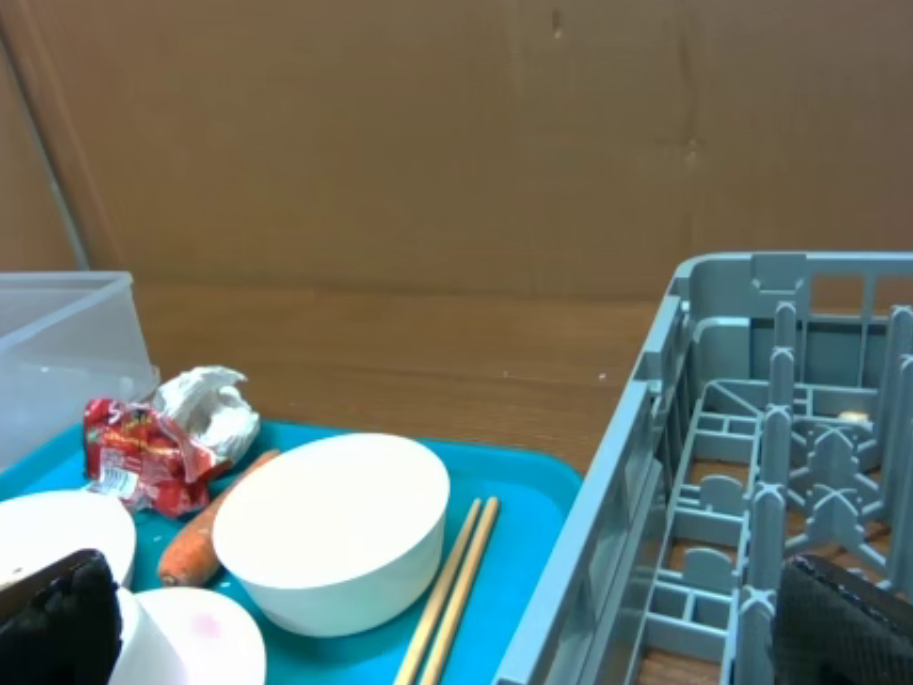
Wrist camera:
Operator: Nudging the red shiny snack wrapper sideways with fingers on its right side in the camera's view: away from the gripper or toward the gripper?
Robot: Away from the gripper.
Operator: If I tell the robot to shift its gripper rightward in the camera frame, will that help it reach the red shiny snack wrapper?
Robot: No.
